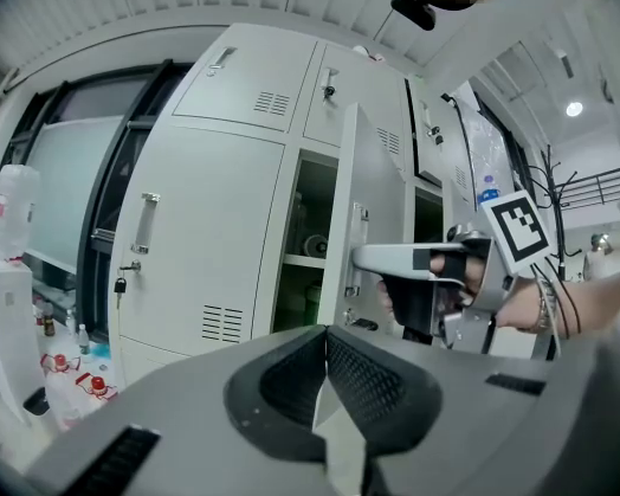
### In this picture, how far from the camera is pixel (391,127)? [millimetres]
Around 382 millimetres.

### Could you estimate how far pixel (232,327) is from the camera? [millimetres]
About 278 millimetres.

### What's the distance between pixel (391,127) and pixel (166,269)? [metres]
Best guess: 0.586 metres.

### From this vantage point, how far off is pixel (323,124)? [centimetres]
33.8 centimetres.

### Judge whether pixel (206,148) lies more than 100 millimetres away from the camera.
yes

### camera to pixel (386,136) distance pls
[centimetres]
Roughly 37.5 centimetres.

